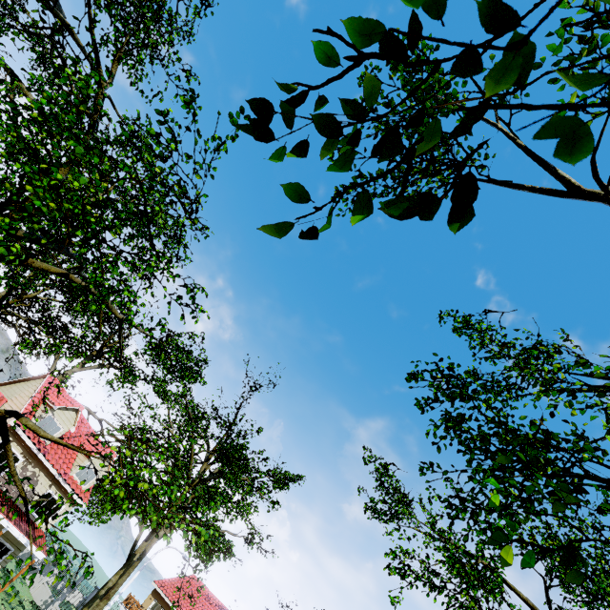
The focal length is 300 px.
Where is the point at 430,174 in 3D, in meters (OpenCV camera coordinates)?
(0.37, -0.39, 0.91)

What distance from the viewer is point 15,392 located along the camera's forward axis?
22.5 meters

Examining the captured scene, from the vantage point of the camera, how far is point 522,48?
76 centimetres

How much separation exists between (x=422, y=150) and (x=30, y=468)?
2861 centimetres

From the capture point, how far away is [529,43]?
0.75 metres

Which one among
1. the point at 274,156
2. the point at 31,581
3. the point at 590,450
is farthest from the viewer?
the point at 31,581

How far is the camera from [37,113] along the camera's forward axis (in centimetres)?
529

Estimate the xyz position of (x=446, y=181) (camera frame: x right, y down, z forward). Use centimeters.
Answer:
(544, -474, 1172)

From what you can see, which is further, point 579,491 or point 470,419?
point 470,419

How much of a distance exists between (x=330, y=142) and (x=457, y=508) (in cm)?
749

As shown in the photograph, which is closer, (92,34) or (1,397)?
(92,34)

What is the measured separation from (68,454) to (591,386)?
29.5 m

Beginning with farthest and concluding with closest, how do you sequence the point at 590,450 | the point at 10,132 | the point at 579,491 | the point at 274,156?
the point at 10,132
the point at 590,450
the point at 579,491
the point at 274,156

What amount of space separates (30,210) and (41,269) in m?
4.30

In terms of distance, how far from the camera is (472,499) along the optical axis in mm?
6352

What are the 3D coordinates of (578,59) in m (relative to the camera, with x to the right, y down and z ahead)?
(5.46, -4.91, 6.10)

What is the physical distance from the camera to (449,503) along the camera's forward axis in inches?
256

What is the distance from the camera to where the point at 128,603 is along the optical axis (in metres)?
31.6

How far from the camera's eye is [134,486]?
5.67 metres

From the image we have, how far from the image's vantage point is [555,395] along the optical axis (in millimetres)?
8258

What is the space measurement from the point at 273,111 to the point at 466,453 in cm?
683

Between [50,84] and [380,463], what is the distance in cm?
3619

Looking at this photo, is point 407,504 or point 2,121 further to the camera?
point 407,504
